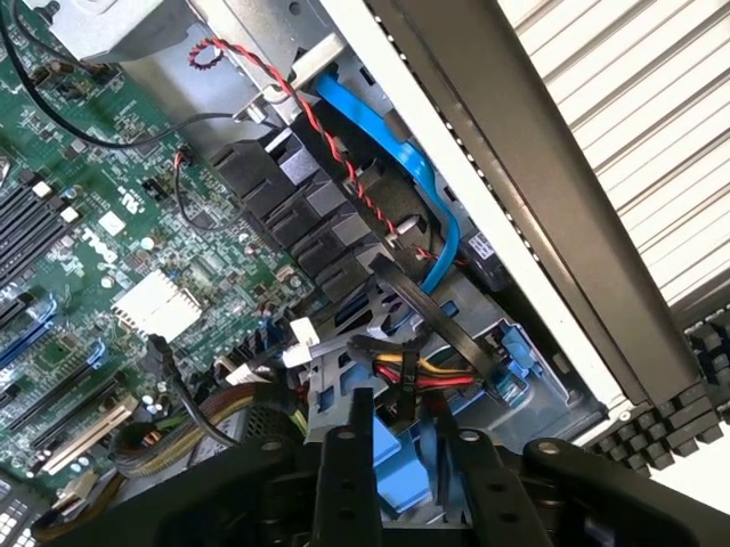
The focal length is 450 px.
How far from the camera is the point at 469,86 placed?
148 millimetres

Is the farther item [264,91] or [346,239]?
[346,239]

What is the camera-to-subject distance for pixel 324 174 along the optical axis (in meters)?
0.22

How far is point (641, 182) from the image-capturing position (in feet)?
1.15

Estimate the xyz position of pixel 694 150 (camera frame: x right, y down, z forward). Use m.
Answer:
(0.257, -0.099, 0.345)

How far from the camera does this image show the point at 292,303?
33.1 cm

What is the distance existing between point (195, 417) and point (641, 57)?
15.15 inches

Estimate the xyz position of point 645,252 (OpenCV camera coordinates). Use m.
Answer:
(0.234, -0.022, 0.371)

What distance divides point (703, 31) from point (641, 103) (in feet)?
0.19

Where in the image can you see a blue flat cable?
(423,184)

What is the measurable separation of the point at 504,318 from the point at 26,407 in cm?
35.6

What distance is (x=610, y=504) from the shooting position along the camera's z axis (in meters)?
0.09

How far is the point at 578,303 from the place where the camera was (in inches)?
7.11

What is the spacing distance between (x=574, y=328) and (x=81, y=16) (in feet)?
0.81

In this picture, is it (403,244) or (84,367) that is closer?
(403,244)

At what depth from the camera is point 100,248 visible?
11.99 inches

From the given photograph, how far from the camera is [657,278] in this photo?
38.2cm

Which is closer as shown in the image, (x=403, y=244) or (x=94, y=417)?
(x=403, y=244)
